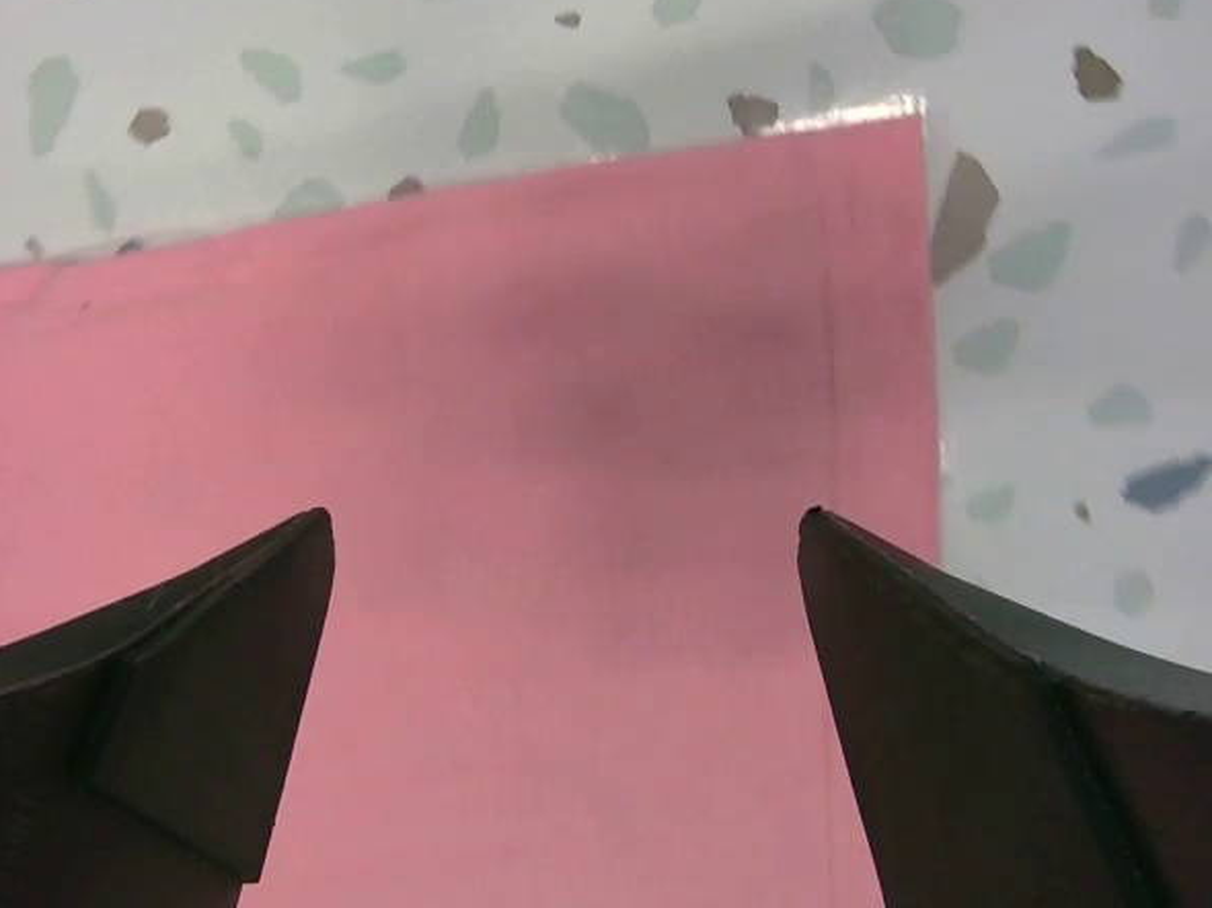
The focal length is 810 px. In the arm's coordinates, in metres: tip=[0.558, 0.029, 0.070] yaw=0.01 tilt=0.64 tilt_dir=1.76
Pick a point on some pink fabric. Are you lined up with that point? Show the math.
Pink fabric: at (565, 395)
Where the gripper would land if lowered vertically: (594, 449)
Offset right in the picture ≈ -0.007 m
Offset up in the picture ≈ 0.013 m
Picture right, in the arm's axes = (cos(yaw), sin(yaw)) = (cos(0.01), sin(0.01)) = (1.000, 0.010)
Picture up, in the arm's axes = (-sin(yaw), cos(yaw)) = (-0.010, 1.000)
Move = offset right × picture right + offset up × picture up = -0.007 × (1.000, 0.010) + 0.013 × (-0.010, 1.000) = (-0.007, 0.013) m
New position = tip + move = (0.558, 0.029) + (-0.007, 0.013) = (0.551, 0.042) m
Distance to move = √((-0.007)² + 0.013²) = 0.015 m
Lined up (within 0.02 m)? 0.015 < 0.02, so yes
